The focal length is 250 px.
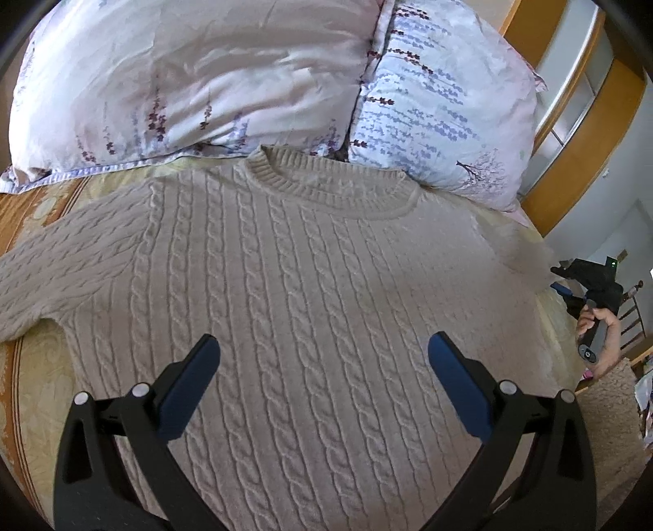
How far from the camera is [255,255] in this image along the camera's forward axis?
0.194 m

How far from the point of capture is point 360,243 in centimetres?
23.7

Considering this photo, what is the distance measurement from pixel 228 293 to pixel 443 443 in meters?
0.199

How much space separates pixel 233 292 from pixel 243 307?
0.014 metres

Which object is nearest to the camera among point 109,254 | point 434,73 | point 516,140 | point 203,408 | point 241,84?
point 203,408

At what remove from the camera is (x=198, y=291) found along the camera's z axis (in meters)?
0.161

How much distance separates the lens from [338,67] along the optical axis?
0.234 metres

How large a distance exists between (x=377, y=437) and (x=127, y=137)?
0.354 m

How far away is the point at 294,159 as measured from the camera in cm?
27.6

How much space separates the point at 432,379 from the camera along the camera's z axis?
17.3 cm

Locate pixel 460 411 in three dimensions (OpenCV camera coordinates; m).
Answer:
(0.049, 0.053, 0.071)

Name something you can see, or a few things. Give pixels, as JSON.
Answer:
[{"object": "cable-knit sweater", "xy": [294, 286]}]

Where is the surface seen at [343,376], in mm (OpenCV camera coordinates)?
(13, 74, 158)

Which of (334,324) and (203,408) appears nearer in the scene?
(203,408)

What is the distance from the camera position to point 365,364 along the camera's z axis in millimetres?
167

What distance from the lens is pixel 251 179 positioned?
0.793 feet

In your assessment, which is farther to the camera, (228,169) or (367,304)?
(228,169)

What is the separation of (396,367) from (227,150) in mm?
280
